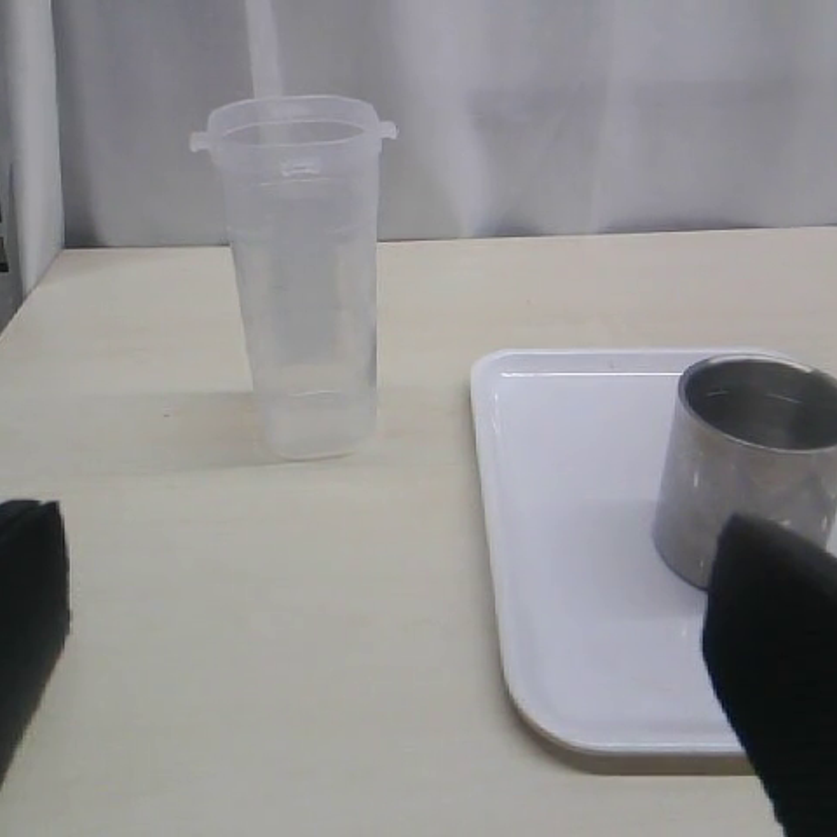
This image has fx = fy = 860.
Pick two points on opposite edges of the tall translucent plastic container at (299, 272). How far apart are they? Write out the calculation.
Physical size ≈ 17.5 cm
Opposite edges: (269, 445), (297, 96)
Apparent size = √((297 − 269)² + (445 − 96)²) = 350 px
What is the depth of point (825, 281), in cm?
60.4
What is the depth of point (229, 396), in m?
0.50
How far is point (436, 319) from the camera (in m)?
0.57
